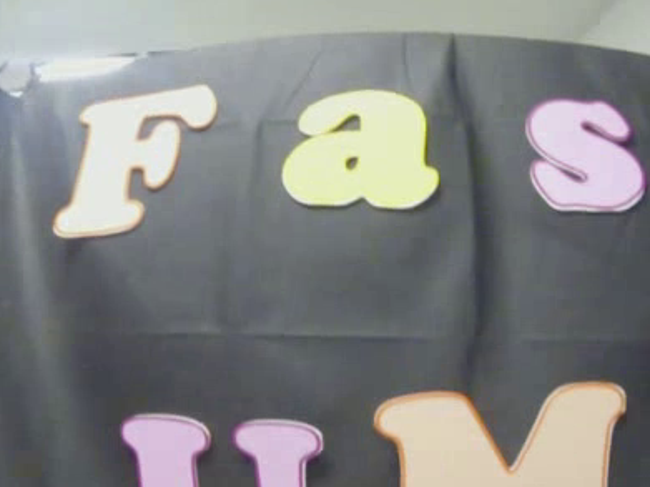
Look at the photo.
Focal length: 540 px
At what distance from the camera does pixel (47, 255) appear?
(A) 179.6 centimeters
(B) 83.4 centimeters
(B)

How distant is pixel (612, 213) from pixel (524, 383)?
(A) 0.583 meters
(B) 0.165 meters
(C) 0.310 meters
(C)

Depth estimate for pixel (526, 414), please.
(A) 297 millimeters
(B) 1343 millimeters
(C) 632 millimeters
(C)

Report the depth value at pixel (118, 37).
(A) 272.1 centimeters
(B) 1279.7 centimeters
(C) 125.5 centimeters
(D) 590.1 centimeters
(C)

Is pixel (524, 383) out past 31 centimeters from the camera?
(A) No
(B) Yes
(B)

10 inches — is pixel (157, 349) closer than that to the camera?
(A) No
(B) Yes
(A)

